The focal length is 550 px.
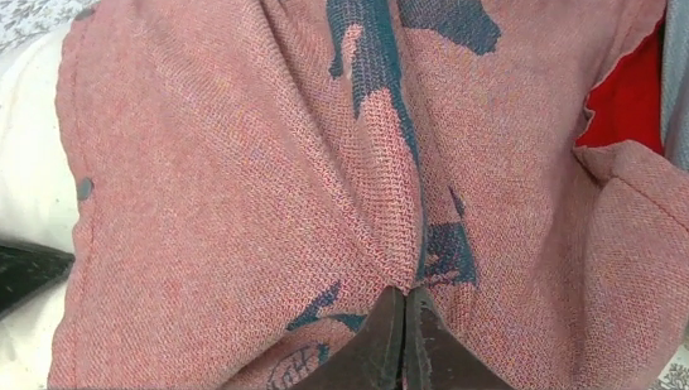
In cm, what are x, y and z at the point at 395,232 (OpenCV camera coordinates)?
(1.5, 1.1, 15.6)

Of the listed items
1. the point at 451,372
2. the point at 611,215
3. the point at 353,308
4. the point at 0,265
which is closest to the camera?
the point at 451,372

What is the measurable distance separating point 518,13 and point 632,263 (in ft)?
0.419

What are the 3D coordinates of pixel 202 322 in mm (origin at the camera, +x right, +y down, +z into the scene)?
(-46, 42, 182)

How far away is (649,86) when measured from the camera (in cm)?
36.9

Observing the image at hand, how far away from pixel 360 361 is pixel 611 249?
157mm

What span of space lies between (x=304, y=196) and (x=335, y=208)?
0.014 metres

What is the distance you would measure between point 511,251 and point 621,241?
0.054m

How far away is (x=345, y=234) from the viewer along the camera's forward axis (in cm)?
16.3

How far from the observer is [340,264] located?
161 millimetres

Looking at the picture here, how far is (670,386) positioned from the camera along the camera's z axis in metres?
0.302

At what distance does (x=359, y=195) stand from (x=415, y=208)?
20 millimetres

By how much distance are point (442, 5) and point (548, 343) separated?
0.146m

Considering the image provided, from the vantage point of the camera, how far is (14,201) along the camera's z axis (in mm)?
351

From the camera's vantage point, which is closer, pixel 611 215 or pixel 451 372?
pixel 451 372

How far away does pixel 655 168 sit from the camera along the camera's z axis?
216 millimetres

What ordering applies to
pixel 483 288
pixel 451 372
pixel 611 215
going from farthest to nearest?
pixel 611 215 → pixel 483 288 → pixel 451 372

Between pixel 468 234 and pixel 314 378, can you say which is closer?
pixel 314 378

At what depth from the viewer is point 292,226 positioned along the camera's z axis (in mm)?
176

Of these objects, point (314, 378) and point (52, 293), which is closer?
point (314, 378)

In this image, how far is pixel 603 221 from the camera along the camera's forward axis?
215mm

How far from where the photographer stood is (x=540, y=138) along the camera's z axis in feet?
0.731

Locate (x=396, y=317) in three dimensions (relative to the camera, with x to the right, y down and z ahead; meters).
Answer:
(0.011, 0.026, 0.116)
